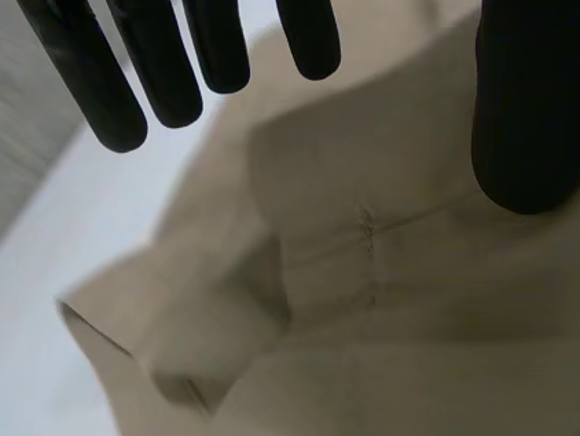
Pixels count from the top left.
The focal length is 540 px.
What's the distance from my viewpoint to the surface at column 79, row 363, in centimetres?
31.9 cm
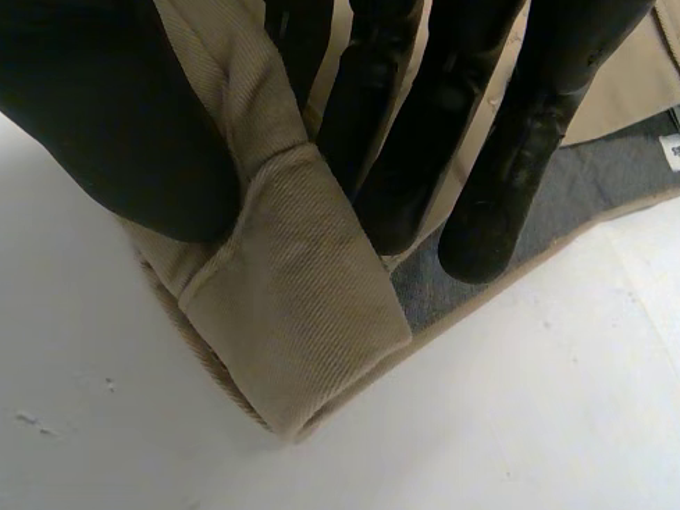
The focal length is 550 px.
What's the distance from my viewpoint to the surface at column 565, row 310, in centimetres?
19.0 cm
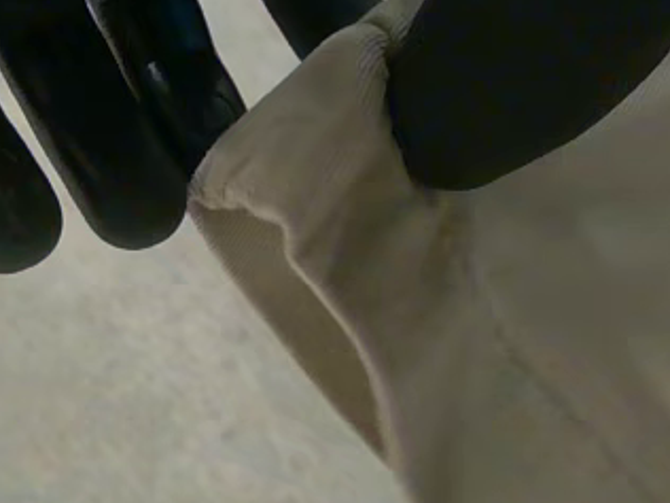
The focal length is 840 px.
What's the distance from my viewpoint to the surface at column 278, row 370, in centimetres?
76.9 cm
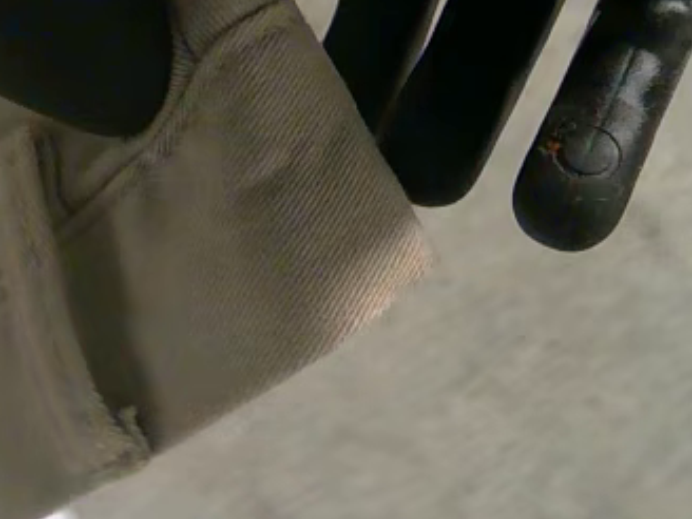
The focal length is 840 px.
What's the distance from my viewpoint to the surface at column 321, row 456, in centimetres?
73.0 cm
